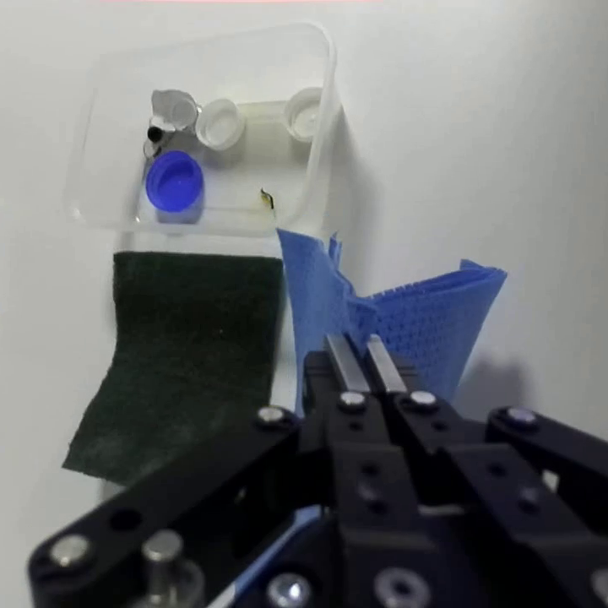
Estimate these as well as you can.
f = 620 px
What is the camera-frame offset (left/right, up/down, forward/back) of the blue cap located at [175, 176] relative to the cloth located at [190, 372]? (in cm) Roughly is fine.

left: 1, up: 12 and forward: 3

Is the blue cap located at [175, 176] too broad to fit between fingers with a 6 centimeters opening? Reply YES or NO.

NO

